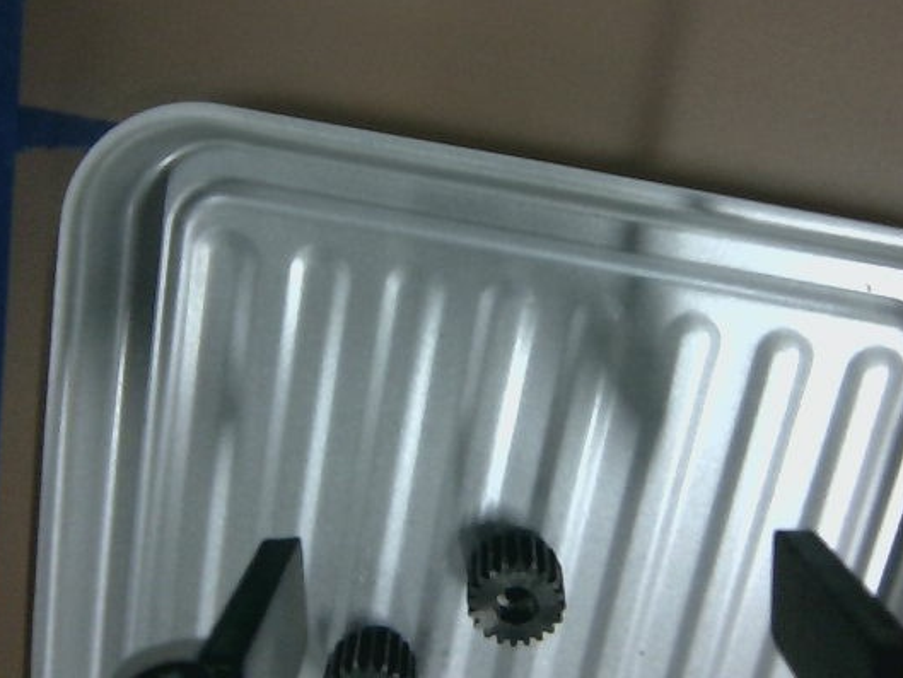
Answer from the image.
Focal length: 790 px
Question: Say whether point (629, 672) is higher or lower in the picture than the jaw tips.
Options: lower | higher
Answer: lower

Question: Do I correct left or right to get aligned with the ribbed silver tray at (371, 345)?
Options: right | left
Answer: left

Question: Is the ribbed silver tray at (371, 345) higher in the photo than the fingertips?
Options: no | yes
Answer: yes

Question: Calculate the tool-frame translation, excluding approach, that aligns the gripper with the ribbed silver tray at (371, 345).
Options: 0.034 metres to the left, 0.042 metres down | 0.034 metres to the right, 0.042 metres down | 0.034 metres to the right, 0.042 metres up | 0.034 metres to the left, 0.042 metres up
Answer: 0.034 metres to the left, 0.042 metres up

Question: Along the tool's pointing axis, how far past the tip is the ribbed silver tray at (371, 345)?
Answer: 0.011 metres

